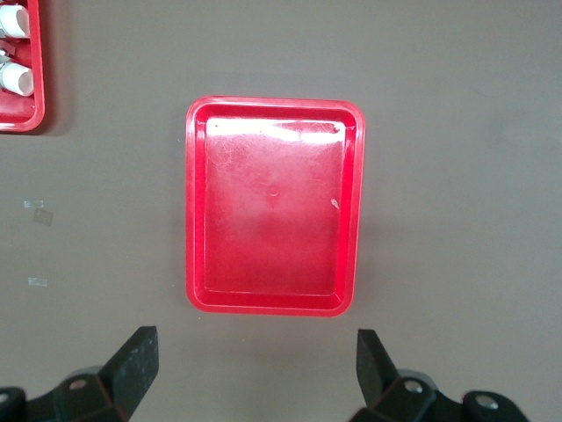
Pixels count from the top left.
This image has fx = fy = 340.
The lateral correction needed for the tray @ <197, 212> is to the left.
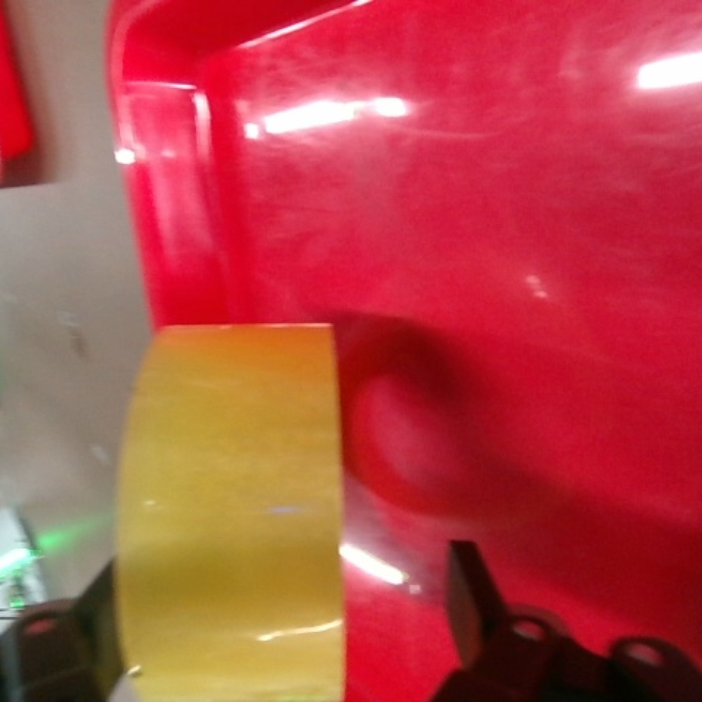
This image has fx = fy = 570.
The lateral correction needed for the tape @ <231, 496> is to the left.
